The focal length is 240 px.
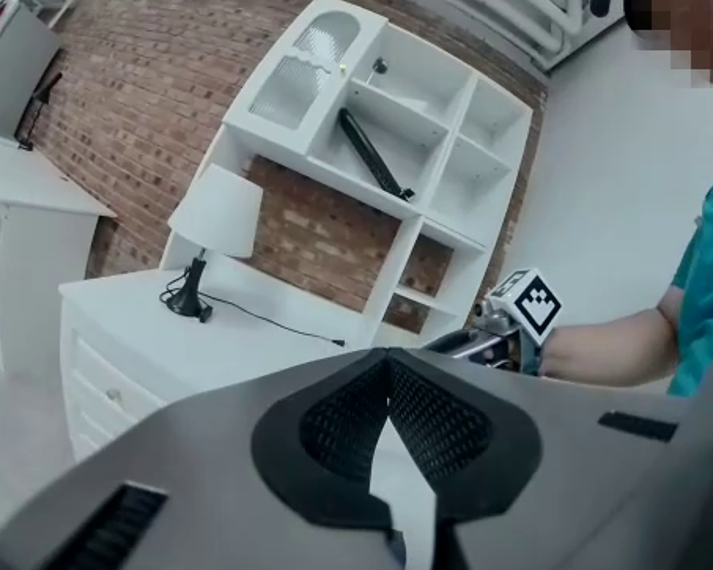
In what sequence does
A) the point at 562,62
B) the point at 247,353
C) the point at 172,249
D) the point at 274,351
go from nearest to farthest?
the point at 247,353 < the point at 274,351 < the point at 172,249 < the point at 562,62

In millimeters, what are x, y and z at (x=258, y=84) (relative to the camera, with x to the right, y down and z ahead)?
(-329, -607, 562)

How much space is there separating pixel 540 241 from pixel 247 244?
3.793ft

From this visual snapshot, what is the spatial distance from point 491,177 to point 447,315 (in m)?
0.593

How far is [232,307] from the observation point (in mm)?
703

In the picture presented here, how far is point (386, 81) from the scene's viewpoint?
77.7 cm

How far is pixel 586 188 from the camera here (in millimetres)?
675

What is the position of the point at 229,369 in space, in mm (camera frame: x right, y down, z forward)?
(-255, 174, 458)

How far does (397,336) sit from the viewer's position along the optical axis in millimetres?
1002

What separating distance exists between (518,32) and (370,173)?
123.5 centimetres

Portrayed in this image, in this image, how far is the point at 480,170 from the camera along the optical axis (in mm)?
807

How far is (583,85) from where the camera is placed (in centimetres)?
65.3

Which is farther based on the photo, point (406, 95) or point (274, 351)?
point (406, 95)

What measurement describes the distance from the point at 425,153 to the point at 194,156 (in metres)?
1.031

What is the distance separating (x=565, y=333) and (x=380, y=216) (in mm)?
847

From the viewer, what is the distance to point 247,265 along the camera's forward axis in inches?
38.49

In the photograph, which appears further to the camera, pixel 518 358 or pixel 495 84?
pixel 495 84

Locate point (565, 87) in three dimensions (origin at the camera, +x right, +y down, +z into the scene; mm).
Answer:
(1229, -1119, 771)

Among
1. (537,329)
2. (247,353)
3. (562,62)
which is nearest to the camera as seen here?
(537,329)

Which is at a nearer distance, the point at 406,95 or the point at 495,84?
the point at 495,84

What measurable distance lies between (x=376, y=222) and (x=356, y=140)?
0.354 m

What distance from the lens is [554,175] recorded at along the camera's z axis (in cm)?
84.9

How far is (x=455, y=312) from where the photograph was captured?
2.527 feet
